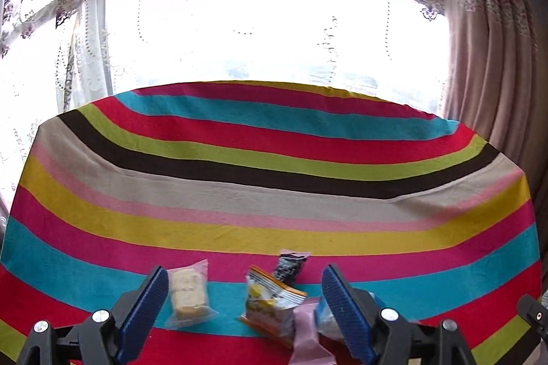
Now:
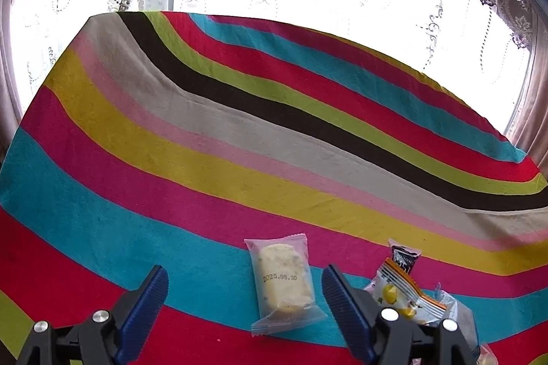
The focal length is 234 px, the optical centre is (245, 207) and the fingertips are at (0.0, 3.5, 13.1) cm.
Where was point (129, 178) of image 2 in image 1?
[89, 242]
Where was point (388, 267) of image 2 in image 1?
[253, 272]
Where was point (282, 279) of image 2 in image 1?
[182, 291]
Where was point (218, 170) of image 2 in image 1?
[146, 226]
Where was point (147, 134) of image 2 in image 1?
[97, 208]
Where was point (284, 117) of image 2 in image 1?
[196, 171]
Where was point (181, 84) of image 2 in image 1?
[116, 162]
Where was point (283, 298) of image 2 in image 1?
[183, 304]
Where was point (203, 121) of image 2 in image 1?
[134, 190]
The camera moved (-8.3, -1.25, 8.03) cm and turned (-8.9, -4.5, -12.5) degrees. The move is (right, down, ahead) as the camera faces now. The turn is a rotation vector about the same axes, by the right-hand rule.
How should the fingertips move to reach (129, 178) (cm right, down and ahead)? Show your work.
Same point in image 1: (89, 242)
Lens distortion: too large to triangulate
Estimated depth ~ 20.5 cm
Right of the camera ~ -11.2 cm
Down from the camera ~ -2.8 cm
From the fingertips = (right, down, depth) - fingertips = (-11.2, -2.8, 20.5) - (0.0, 3.5, 13.1) = (-11.2, -6.3, 7.4) cm
Between the fingers? no
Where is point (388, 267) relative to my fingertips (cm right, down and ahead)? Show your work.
Same point in image 1: (253, 272)
Lens distortion: too large to triangulate
Estimated depth ~ 13.6 cm
Right of the camera ~ 9.8 cm
Down from the camera ~ 4.1 cm
From the fingertips = (right, down, depth) - fingertips = (9.8, 4.1, 13.6) - (0.0, 3.5, 13.1) = (9.8, 0.6, 0.5) cm
Between the fingers? no
